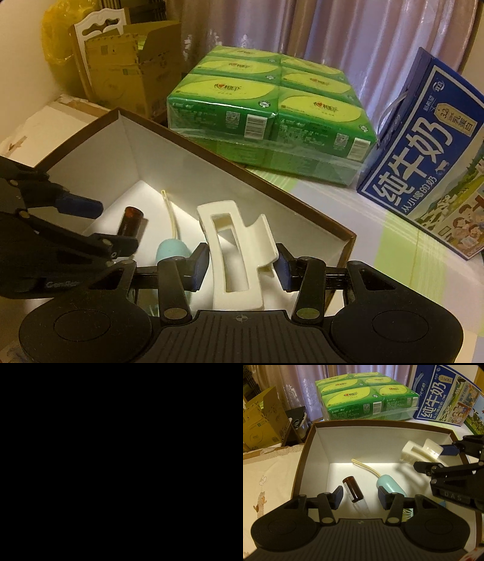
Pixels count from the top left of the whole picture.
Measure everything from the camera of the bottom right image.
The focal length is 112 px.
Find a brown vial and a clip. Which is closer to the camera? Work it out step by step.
Brown vial: at (353, 490), depth ~ 19.0 cm
Clip: at (416, 454), depth ~ 16.0 cm
Compare the depths: 16.0 < 19.0
Closer to the camera: clip
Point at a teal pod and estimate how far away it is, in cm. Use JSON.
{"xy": [390, 485], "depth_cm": 19.4}
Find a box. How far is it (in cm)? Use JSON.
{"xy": [313, 449], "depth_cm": 15.0}
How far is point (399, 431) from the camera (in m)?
0.164
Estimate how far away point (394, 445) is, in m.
0.193
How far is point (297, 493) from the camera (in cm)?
10.3
